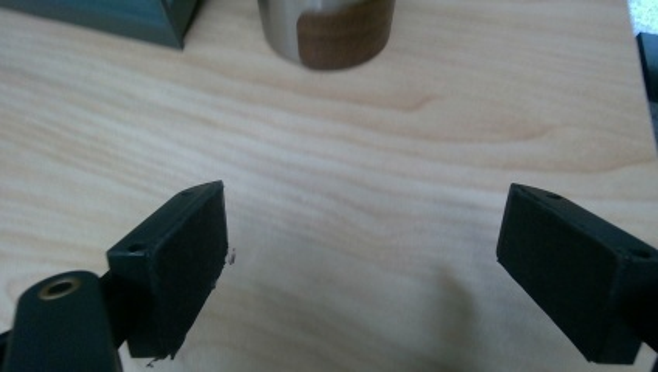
Can you tell how far the spot at (69, 165) is from the camera? Use inches.
Answer:
5.5
Can you tell how far the spot at (408, 282) is from the camera? Use inches.
Answer:
4.5
Can you tell how far the spot at (42, 175) is from the camera? Use inches.
Answer:
5.4
Can you tell how far the spot at (292, 155) is from the camera? Use inches.
Answer:
5.5
